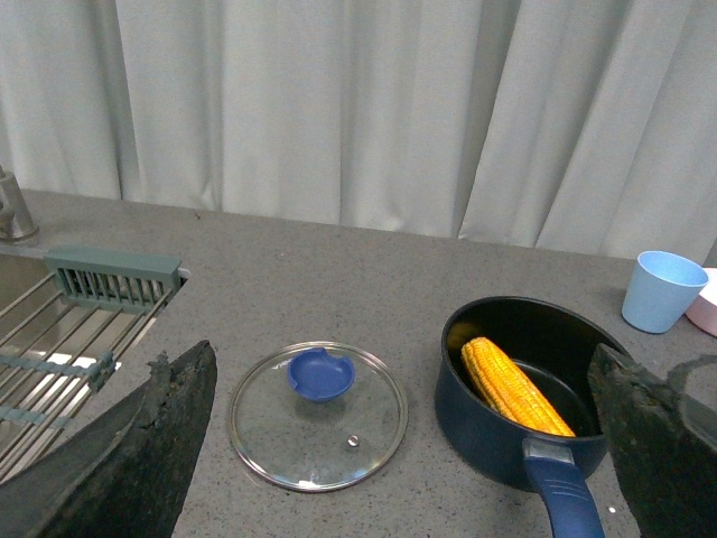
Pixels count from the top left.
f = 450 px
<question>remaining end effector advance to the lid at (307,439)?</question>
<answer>19.1 centimetres</answer>
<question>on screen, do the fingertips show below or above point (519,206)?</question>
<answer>Below</answer>
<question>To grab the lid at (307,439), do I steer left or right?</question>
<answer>Left</answer>
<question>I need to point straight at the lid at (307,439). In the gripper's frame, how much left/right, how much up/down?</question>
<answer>5.4 centimetres to the left and 25.6 centimetres down</answer>
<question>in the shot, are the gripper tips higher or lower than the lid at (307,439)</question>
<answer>Higher</answer>
